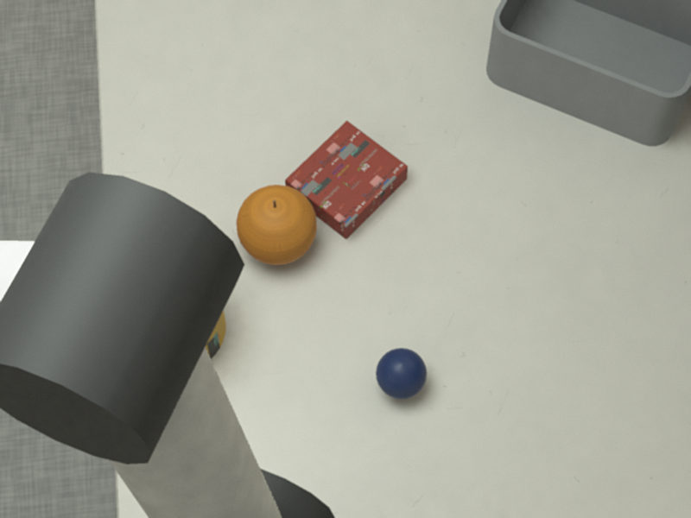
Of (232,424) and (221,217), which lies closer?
(232,424)

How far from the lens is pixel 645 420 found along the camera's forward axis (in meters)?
1.214

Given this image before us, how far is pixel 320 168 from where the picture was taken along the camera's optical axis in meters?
1.297

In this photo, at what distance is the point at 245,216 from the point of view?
124.0 centimetres

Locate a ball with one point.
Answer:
[401,373]

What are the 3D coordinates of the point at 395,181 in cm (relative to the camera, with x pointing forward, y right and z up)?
(129.8, 4.5, 6.9)

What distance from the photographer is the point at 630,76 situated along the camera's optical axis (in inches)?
53.84

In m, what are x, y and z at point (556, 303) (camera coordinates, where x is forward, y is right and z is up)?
(1.263, 0.185, -0.039)

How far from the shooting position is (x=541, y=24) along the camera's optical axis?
1395 mm

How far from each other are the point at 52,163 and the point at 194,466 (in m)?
1.530

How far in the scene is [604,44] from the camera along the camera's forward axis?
4.541ft

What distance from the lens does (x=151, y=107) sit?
1356 mm

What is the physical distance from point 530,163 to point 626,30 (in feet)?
0.584

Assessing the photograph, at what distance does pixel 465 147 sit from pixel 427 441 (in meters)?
0.290

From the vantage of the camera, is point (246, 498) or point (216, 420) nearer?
point (216, 420)

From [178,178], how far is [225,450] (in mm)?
592

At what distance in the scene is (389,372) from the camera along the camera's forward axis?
46.93 inches

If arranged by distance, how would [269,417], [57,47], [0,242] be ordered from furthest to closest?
[57,47]
[269,417]
[0,242]
